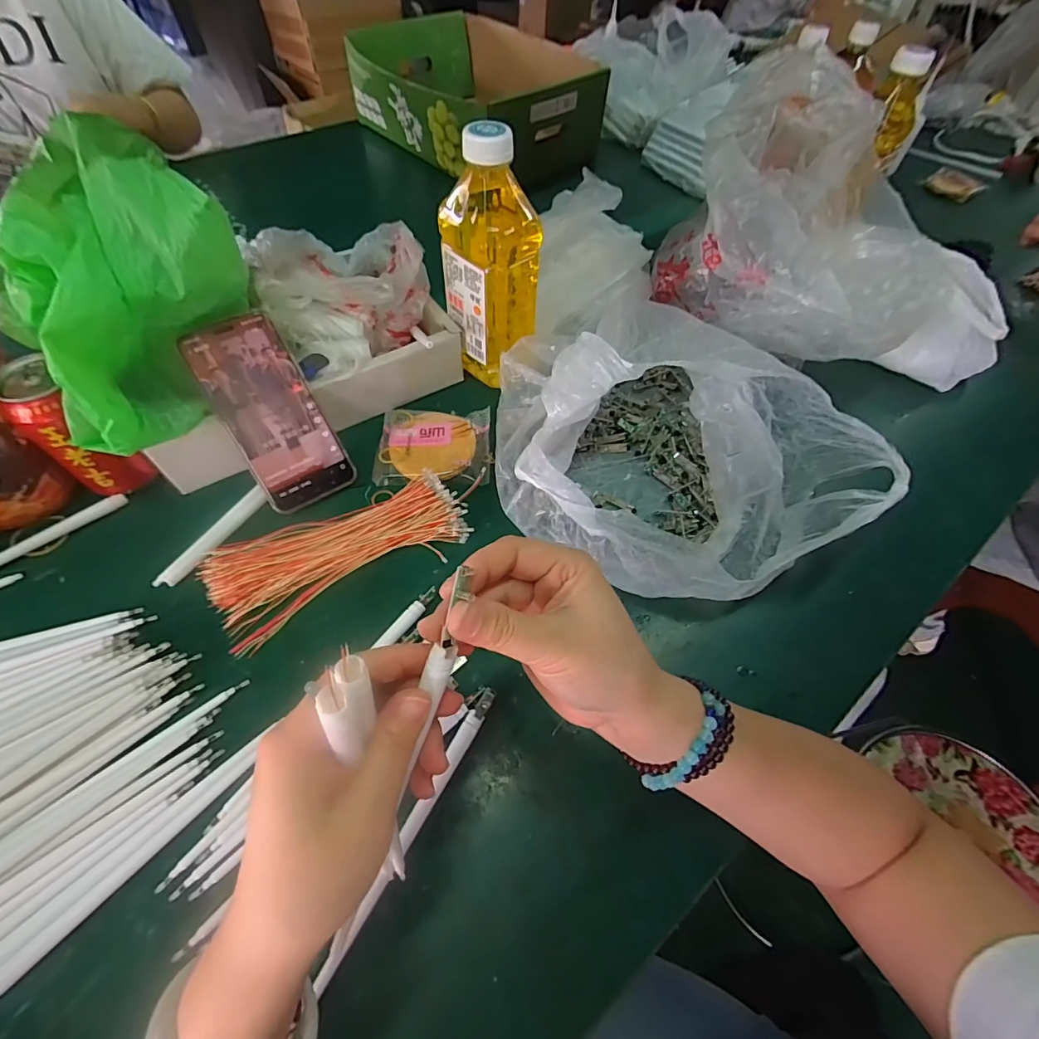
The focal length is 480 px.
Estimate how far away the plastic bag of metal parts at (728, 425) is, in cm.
42.4
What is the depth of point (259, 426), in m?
0.41
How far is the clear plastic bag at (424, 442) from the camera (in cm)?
46.9
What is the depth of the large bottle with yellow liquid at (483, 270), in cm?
45.2
